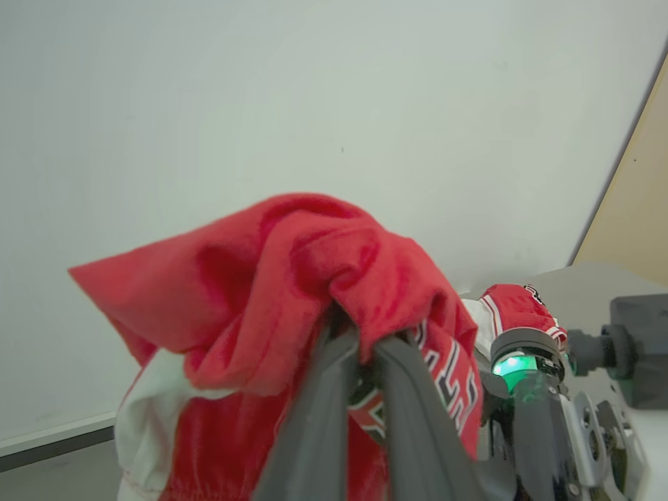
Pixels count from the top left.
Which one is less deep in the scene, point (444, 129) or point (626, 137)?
Point (444, 129) is nearer the lens.
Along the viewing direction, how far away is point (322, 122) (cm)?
Depth: 64.2cm.
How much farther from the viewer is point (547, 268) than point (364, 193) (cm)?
by 68.1cm
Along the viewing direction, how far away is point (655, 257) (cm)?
Somewhere near 114.5cm.
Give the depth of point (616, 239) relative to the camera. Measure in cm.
Roughly 124.6cm.
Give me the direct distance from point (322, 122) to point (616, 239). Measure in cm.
My estimate is 130.0cm.
